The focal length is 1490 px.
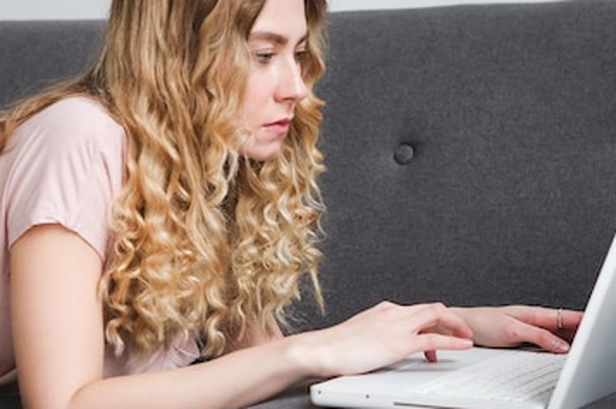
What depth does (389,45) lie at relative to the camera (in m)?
2.21

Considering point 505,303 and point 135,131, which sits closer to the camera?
point 135,131

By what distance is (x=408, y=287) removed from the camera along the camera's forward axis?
83.5 inches

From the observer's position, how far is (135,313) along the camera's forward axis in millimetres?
1710

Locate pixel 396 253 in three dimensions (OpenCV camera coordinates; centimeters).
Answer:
(13, 7, 213)

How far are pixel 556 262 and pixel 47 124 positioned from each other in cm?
77

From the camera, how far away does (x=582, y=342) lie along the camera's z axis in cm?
148

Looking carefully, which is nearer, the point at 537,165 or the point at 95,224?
the point at 95,224

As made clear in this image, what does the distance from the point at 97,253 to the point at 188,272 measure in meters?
0.15

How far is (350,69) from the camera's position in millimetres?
2227

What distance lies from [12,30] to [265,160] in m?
0.65

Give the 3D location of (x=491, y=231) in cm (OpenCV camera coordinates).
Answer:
(26, 4, 209)

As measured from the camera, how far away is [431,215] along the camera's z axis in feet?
7.00

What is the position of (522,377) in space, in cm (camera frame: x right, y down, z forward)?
(24, 19, 166)

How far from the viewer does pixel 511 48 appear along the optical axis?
7.05 ft

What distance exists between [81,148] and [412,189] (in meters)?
0.65

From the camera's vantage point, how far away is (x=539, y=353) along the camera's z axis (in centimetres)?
185

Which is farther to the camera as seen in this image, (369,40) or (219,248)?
(369,40)

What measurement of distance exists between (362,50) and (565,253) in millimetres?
435

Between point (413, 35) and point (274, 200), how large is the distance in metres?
0.41

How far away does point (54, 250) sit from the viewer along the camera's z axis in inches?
62.5
